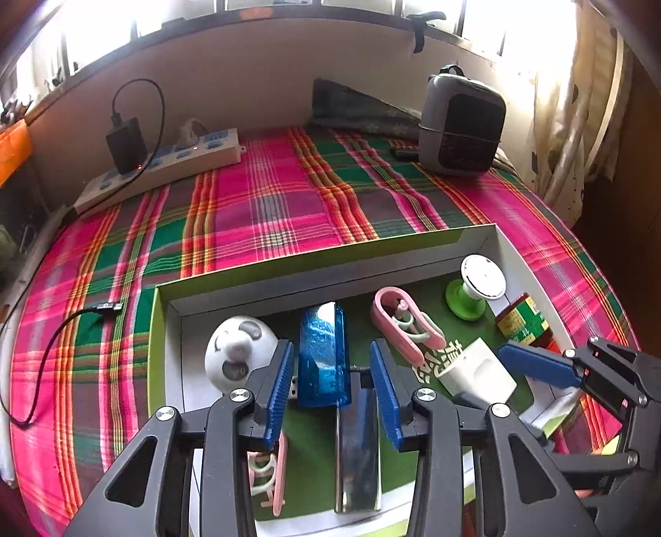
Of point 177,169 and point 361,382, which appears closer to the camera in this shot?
point 361,382

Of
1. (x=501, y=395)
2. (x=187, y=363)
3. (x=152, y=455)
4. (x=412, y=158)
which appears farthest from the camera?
(x=412, y=158)

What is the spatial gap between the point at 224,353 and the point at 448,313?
140mm

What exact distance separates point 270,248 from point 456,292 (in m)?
0.139

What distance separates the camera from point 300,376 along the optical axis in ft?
0.384

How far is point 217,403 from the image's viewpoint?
72mm

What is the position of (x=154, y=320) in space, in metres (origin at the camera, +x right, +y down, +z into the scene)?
(-0.093, 0.021, 0.110)

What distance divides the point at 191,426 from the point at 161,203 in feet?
0.835

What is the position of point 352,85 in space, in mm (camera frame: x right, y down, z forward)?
(35, -314, 320)

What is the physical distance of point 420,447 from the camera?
0.212ft

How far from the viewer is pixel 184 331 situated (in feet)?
0.461

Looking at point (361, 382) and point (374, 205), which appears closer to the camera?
point (361, 382)

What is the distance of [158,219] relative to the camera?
0.210 meters

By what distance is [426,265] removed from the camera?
0.172 metres

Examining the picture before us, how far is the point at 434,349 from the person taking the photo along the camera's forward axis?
0.142 metres

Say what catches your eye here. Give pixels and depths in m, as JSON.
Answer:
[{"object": "blue case", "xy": [323, 355], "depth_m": 0.119}]

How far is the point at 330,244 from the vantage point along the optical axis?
195 millimetres

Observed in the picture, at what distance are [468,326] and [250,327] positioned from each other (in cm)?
13.7
